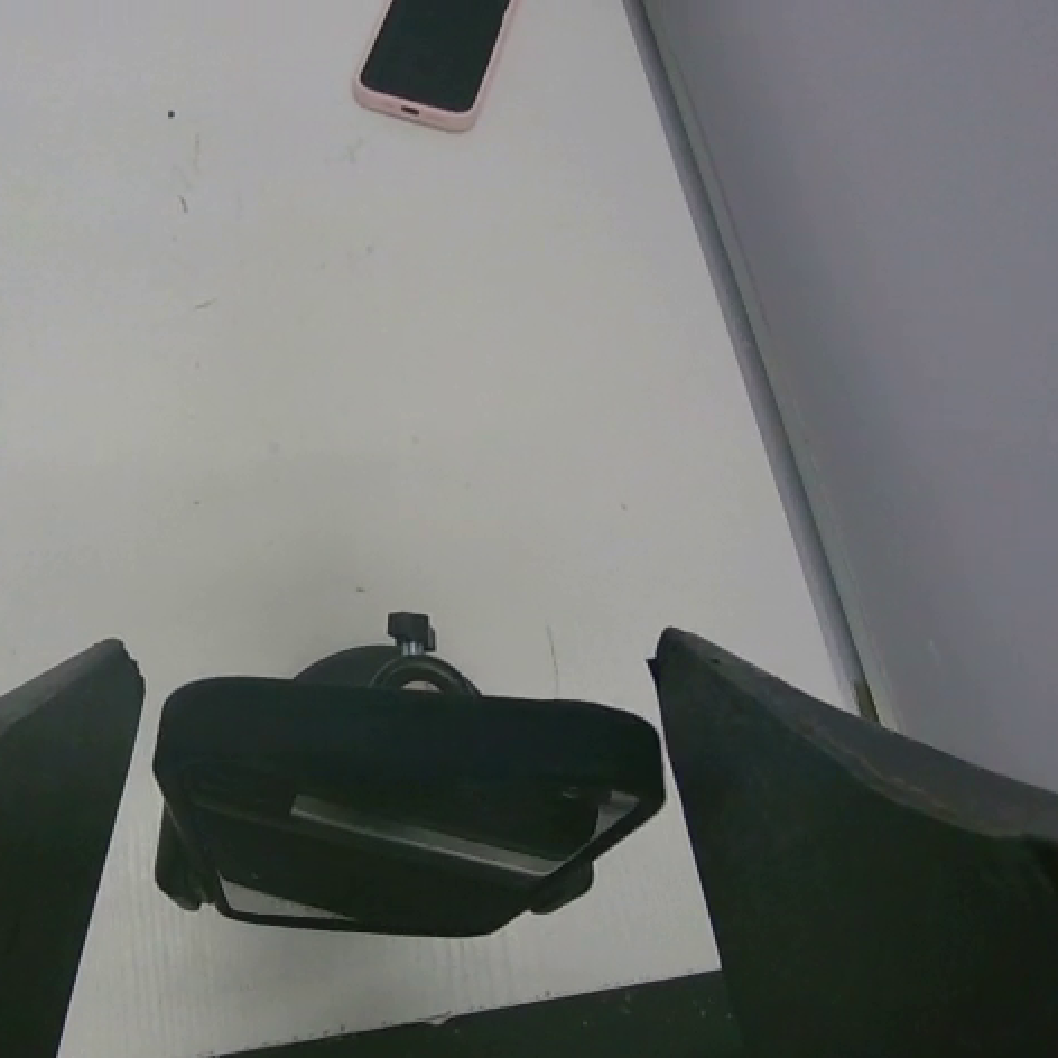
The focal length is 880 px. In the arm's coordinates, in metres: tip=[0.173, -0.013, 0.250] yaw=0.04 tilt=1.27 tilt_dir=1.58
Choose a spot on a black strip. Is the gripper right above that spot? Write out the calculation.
Black strip: at (657, 1029)
Going straight down, the gripper lands at: (343, 804)
Gap right in the picture ≈ 0.130 m
Gap up in the picture ≈ -0.087 m
Picture right, in the arm's axes = (cos(yaw), sin(yaw)) = (cos(0.04), sin(0.04)) = (0.999, 0.040)
Picture up, in the arm's axes = (-sin(yaw), cos(yaw)) = (-0.040, 0.999)
Move = gap right × picture right + gap up × picture up = 0.130 × (0.999, 0.040) + (-0.087) × (-0.040, 0.999) = (0.133, -0.082) m
Goal = tip + move = (0.173, -0.013) + (0.133, -0.082) = (0.306, -0.095) m
Distance to move = √(0.133² + (-0.082)²) = 0.156 m
Lined up (within 0.02 m)? 0.156 ≥ 0.02, so no
